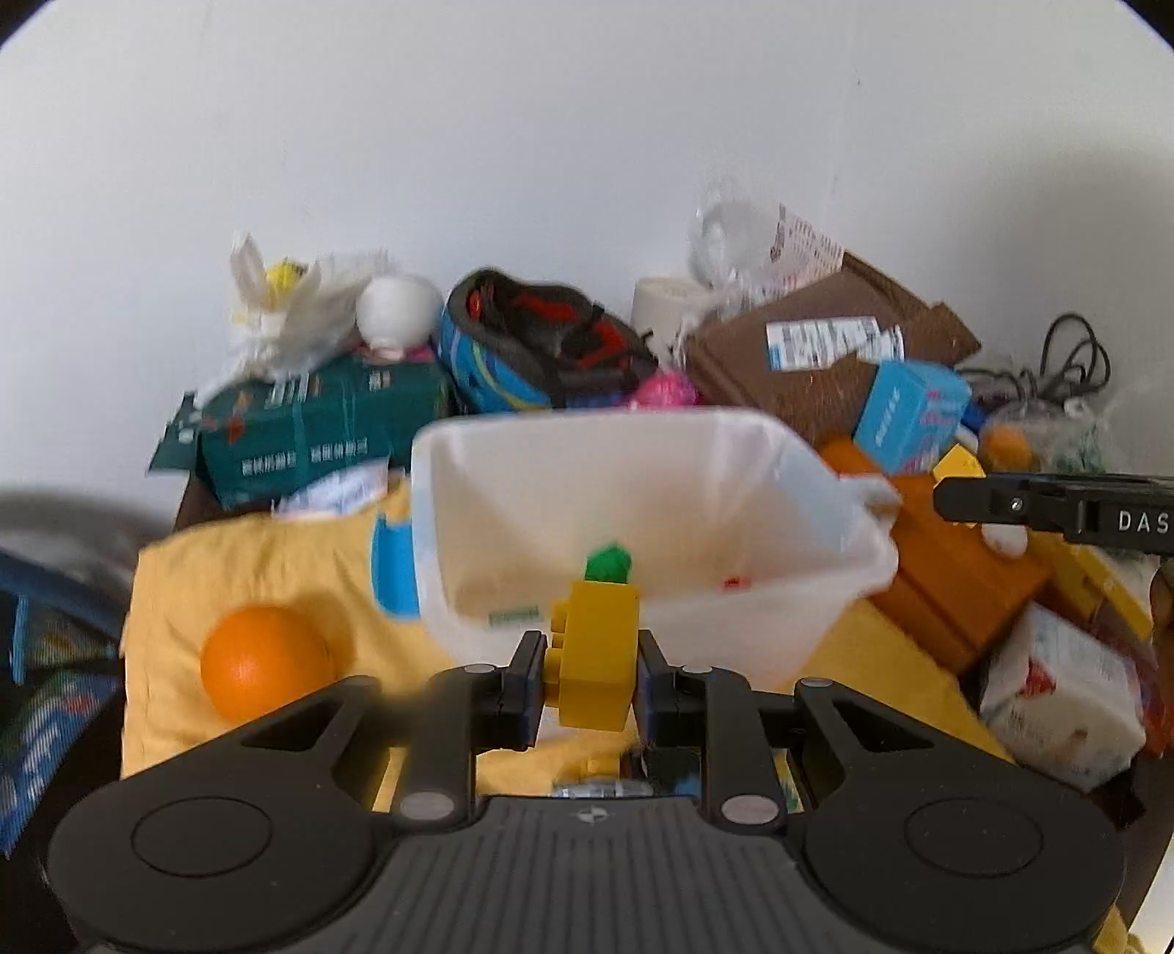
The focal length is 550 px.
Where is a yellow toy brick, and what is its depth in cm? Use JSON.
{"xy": [593, 649], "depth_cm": 13.3}
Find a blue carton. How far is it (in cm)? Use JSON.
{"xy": [910, 415], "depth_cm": 42.9}
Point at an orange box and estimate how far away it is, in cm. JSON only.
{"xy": [954, 564], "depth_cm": 38.2}
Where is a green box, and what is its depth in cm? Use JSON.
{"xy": [323, 426], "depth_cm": 48.7}
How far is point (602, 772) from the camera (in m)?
0.314
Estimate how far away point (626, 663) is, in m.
0.130
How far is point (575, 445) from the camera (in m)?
0.388
